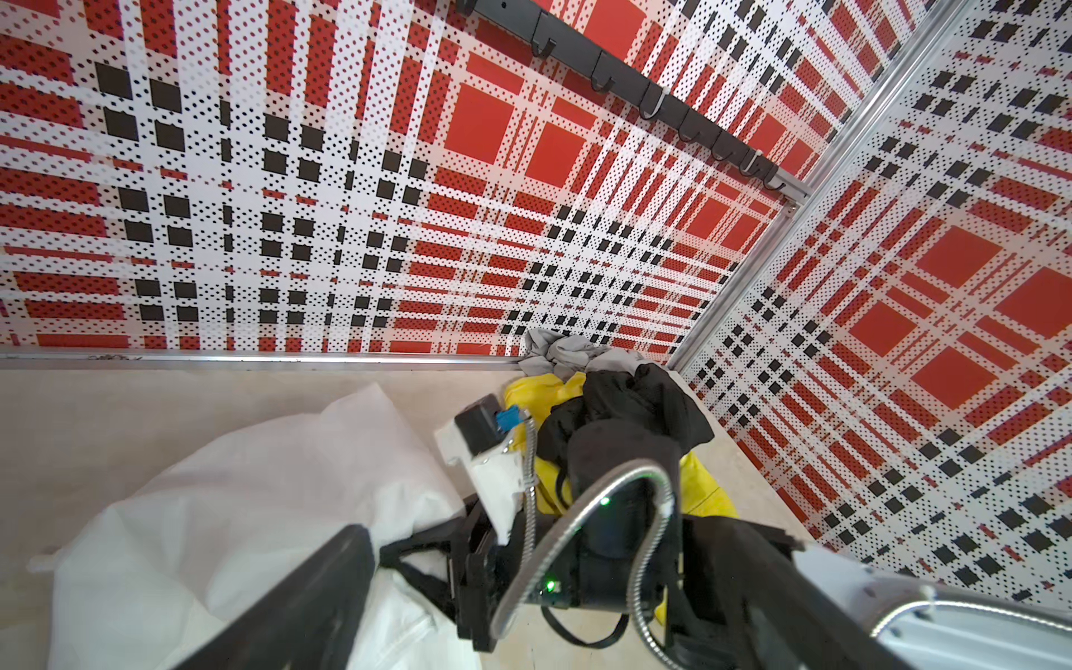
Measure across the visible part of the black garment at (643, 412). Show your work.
Real span ≈ 20.0 cm
Edges: (544, 422), (698, 407)
Span in the image = √((698 − 544)² + (422 − 407)²) = 155 px
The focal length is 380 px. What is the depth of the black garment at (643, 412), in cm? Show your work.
Depth = focal length × real span ÷ span in the image = 380 × 20.0 ÷ 155 = 49.0 cm
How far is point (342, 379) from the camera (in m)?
0.520
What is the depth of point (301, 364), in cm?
52.0
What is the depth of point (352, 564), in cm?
8.7
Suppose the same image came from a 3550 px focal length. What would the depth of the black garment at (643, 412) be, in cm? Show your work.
Depth = focal length × real span ÷ span in the image = 3550 × 20.0 ÷ 155 = 458.1 cm
